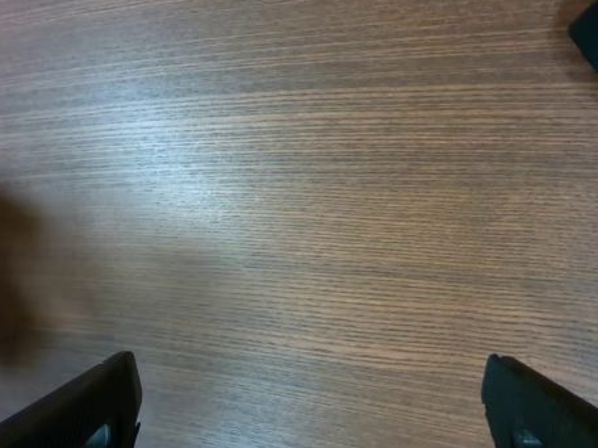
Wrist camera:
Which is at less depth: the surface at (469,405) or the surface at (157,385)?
the surface at (469,405)

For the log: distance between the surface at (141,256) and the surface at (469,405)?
~21.1 cm

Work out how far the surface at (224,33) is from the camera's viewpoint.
~24.3 cm

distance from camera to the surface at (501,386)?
~8.5 cm

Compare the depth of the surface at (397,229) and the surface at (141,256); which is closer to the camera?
the surface at (397,229)

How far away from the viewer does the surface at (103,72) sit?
~27.2 cm

